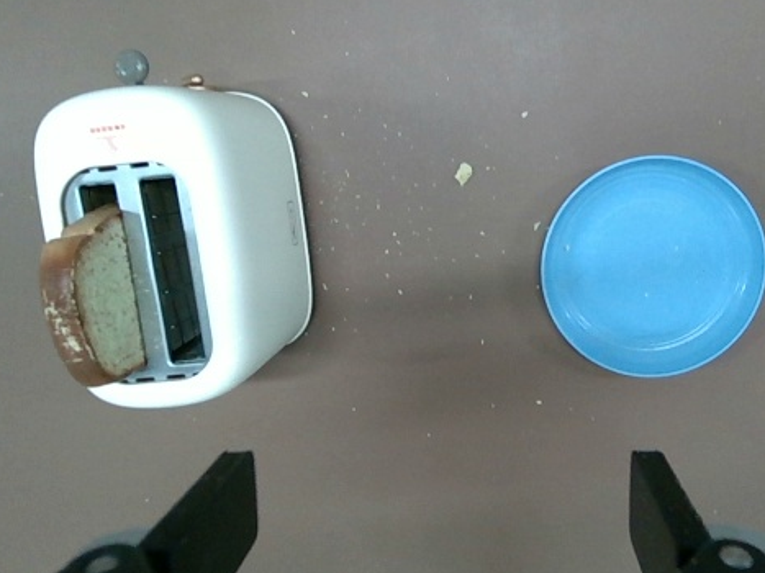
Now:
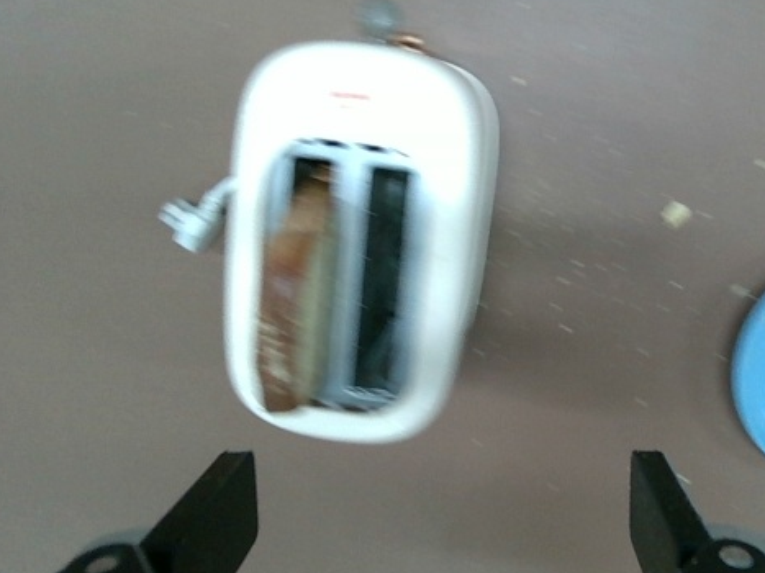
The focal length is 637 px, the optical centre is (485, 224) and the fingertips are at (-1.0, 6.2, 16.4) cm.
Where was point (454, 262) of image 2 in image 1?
[226, 240]
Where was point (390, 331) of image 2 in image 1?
[196, 307]
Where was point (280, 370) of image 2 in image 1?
[78, 345]
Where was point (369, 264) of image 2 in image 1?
[161, 256]
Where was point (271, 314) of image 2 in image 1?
[55, 301]
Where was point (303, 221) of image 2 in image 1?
[79, 229]
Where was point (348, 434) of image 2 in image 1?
[175, 400]
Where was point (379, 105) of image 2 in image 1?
[133, 130]
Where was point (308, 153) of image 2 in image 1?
[90, 181]
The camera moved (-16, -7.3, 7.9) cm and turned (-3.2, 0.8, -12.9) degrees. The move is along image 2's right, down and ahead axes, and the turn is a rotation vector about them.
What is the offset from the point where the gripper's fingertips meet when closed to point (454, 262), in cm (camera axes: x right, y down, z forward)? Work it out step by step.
In image 1: (226, 240)
Lens distortion: small
Corrected for the turn = (226, 240) rotated by (3.2, -0.8, 12.9) degrees = (222, 145)
Disparity in x = 222 - 454 = -232 px
Pixels from centre = 222 - 485 = -263 px
Depth = (focal length * move right - pixels from centre * move ahead) / disparity = (637 * (-16) - (-263) * 7.9) / (-232) = (-10192 - (-2077.7)) / (-232) = -8114.3 / (-232) = 35.0 cm
Right of the camera = (x - centre x) * depth / focal length = (454 - 485) * 35.0 / 637 = -1.7 cm
Down from the camera = (y - centre y) * depth / focal length = (262 - 224) * 35.0 / 637 = 2.1 cm
From the fingertips = (right, down, depth) - fingertips = (-1.7, 2.1, 35.0) - (-1.0, 6.2, 16.4) = (-0.7, -4.1, 18.6) cm
Would the fingertips close on that exact spot? no
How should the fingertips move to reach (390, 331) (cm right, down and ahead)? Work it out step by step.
In image 1: (196, 307)
Lens distortion: small
Corrected for the turn = (196, 307) rotated by (3.2, -0.8, 12.9) degrees = (179, 204)
Disparity in x = 179 - 390 = -211 px
Pixels from centre = 179 - 485 = -306 px
Depth = (focal length * move right - pixels from centre * move ahead) / disparity = (637 * (-16) - (-306) * 7.9) / (-211) = (-10192 - (-2417.4)) / (-211) = -7774.6 / (-211) = 36.8 cm
Right of the camera = (x - centre x) * depth / focal length = (390 - 485) * 36.8 / 637 = -5.5 cm
Down from the camera = (y - centre y) * depth / focal length = (331 - 224) * 36.8 / 637 = 6.2 cm
From the fingertips = (right, down, depth) - fingertips = (-5.5, 6.2, 36.8) - (-1.0, 6.2, 16.4) = (-4.5, 0.0, 20.4) cm
Would the fingertips close on that exact spot? no
